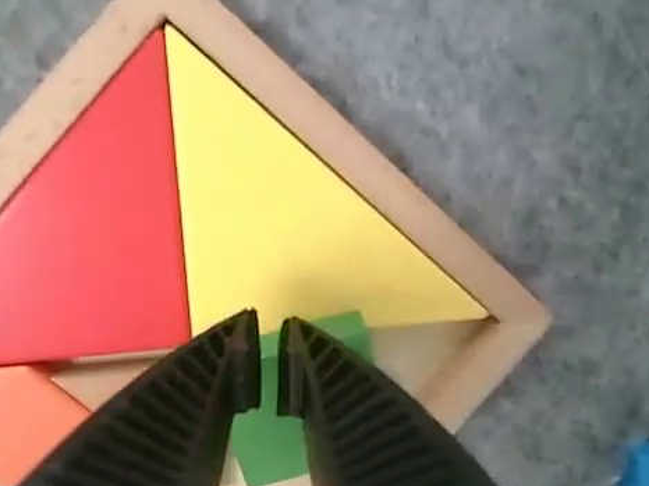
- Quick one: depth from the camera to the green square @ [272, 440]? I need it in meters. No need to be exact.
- 0.15 meters
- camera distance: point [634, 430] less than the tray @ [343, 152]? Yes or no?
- no
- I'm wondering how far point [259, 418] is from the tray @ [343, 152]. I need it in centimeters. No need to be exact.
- 6 centimeters
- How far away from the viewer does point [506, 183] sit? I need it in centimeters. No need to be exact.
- 16 centimeters
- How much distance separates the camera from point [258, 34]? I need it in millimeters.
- 146 millimeters
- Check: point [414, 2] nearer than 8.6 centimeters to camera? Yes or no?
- no
